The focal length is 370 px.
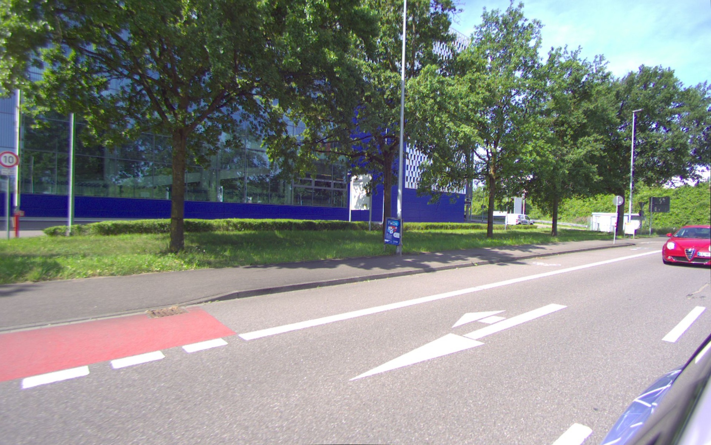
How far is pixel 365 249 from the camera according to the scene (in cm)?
1299

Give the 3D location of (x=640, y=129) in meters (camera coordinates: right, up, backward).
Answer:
(25.09, 7.39, -31.82)

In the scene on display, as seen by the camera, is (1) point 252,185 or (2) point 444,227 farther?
(1) point 252,185

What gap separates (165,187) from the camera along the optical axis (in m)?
45.0

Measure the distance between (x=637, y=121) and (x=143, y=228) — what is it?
3887 cm

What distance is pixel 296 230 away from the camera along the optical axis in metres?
23.1

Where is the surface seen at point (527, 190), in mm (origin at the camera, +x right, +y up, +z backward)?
(16329, 2457, -34003)

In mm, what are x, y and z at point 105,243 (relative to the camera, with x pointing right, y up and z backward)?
(-9236, -922, -13851)

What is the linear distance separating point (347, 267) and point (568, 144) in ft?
85.8

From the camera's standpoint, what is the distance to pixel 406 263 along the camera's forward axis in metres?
10.9

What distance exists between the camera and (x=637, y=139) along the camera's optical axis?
3541cm

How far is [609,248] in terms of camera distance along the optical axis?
20.0 metres

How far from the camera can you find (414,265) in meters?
10.8

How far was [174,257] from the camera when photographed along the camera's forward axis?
35.4ft

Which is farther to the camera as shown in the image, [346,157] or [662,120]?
[662,120]

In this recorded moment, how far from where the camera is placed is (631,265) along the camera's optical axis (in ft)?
40.0

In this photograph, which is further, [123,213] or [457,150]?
[123,213]

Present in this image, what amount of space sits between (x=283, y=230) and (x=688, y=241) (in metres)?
18.3

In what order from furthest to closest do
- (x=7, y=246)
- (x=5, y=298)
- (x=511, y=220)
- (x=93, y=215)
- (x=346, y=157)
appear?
(x=511, y=220) → (x=93, y=215) → (x=346, y=157) → (x=7, y=246) → (x=5, y=298)

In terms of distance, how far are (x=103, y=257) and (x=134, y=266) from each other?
264 cm

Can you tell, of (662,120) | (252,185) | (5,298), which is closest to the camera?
(5,298)

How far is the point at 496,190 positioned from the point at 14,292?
28.4m

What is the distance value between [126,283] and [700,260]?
16987mm
